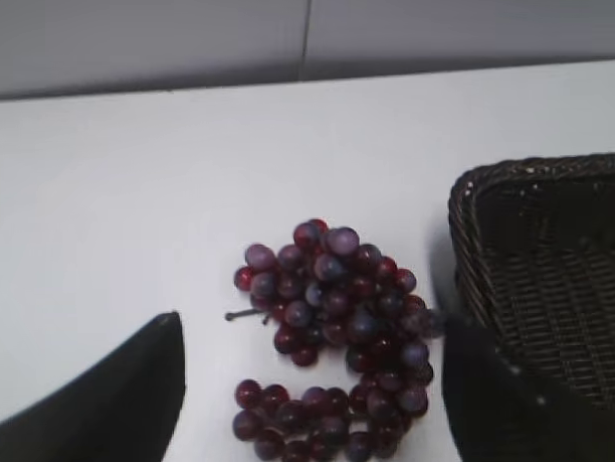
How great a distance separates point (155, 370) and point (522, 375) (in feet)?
0.23

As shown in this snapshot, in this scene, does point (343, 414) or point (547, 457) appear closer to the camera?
point (547, 457)

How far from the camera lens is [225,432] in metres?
0.32

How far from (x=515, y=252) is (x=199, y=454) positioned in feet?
0.90

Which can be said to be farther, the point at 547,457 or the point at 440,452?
the point at 440,452

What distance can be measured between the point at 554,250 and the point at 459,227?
0.13 metres

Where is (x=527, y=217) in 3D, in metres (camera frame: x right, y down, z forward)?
(0.166, -0.010, 0.376)

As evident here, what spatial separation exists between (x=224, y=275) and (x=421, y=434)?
0.571ft

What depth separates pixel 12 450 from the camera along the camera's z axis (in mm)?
67

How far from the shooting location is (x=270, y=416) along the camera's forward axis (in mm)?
314

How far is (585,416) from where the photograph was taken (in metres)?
0.08

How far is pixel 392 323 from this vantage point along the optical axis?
1.096 ft

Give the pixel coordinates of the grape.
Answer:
(332,339)

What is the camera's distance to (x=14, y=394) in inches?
12.48

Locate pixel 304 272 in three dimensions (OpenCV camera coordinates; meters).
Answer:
(-0.002, 0.030, 0.354)

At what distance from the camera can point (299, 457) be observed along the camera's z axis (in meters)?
0.31

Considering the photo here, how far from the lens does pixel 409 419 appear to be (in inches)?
12.93
